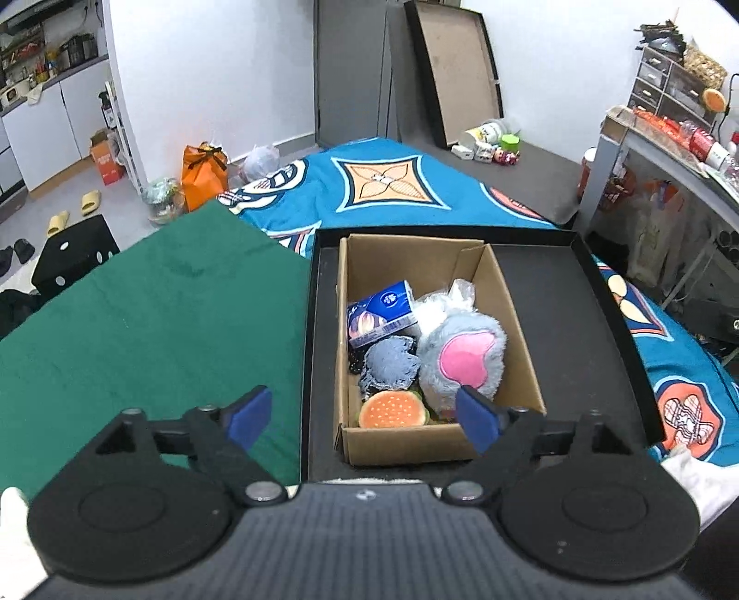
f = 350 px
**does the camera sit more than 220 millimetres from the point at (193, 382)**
yep

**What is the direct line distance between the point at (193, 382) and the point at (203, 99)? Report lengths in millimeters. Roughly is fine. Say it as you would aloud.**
one thousand three hundred fifty-one millimetres

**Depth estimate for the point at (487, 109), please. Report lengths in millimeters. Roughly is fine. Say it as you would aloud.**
nine hundred two millimetres

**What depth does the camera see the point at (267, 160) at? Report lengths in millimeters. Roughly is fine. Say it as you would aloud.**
one thousand three hundred fifty-one millimetres

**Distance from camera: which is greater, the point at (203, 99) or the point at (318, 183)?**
the point at (203, 99)

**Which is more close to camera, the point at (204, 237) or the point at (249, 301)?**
the point at (249, 301)

